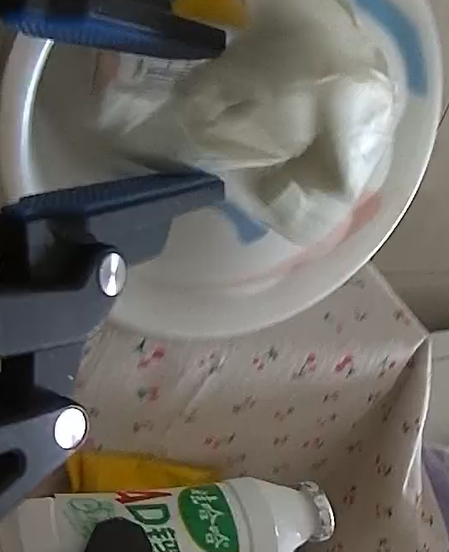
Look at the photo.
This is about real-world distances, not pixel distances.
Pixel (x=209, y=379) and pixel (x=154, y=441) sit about 2.4 in from each other.
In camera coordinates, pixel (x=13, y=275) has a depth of 2.9 in.
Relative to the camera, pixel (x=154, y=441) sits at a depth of 11.2 in.
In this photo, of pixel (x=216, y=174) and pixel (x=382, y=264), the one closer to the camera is pixel (x=216, y=174).
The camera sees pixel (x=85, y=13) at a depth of 2.7 in.
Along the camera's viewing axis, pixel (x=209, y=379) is 10.2 in out.
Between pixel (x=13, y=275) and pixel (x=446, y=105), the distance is 26.3 in.
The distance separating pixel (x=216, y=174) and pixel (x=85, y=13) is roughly 2.1 in.
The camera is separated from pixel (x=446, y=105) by 24.2 in.
